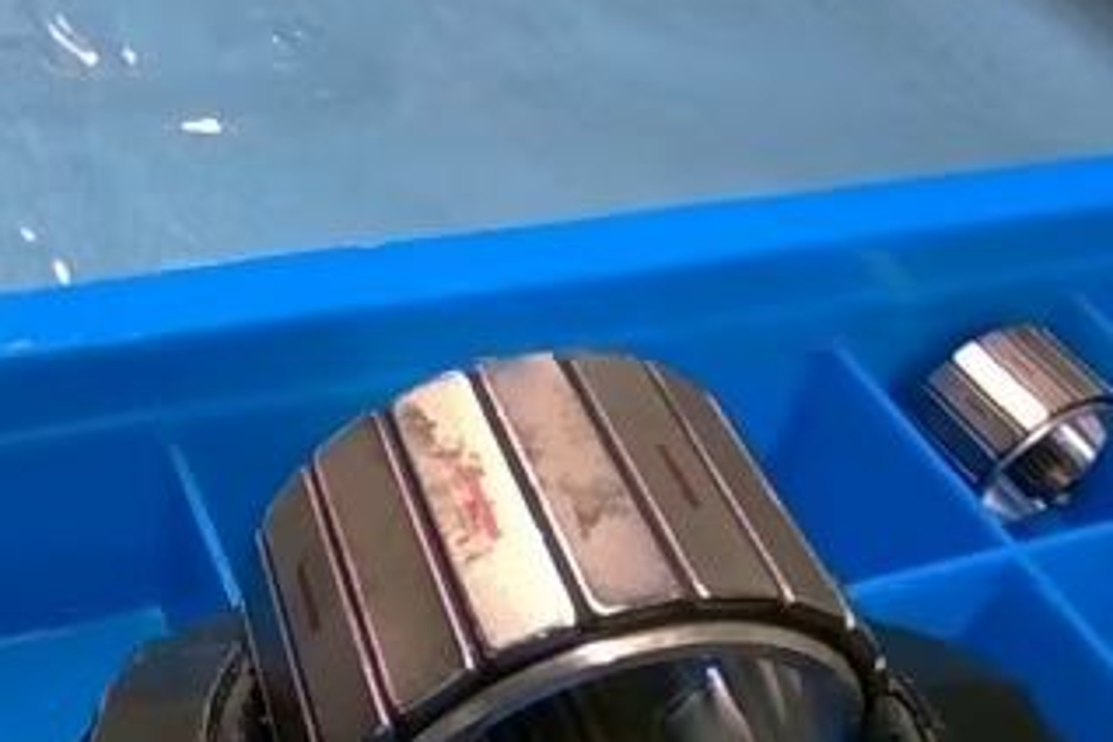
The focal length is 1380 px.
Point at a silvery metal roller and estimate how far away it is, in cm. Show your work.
Pixel: (1009, 407)
Opposite edges: (953, 351), (1079, 477)
Apparent size = sqrt((1079 - 953)**2 + (477 - 351)**2) = 178 px
Actual size ~ 3.0 cm
Distance = focal length * actual size / apparent size = 1380 * 3.0 / 178 = 23.3 cm
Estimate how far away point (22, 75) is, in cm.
30.7
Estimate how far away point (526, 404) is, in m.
0.084
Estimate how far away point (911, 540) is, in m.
0.206
